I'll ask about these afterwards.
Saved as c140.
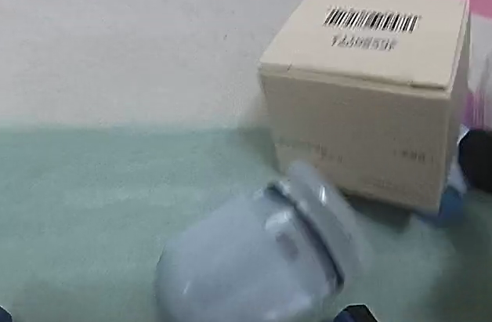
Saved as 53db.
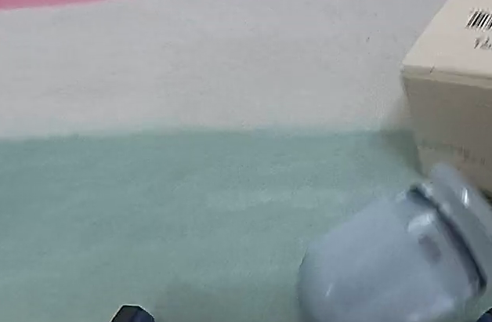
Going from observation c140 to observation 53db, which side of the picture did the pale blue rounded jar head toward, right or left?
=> Right.
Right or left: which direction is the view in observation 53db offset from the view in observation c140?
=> Left.
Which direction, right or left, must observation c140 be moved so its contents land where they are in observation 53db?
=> Right.
